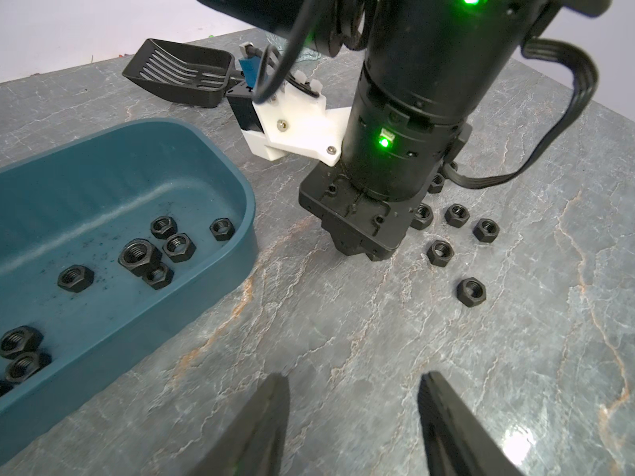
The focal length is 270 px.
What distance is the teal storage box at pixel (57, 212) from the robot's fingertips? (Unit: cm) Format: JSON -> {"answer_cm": 28.1}
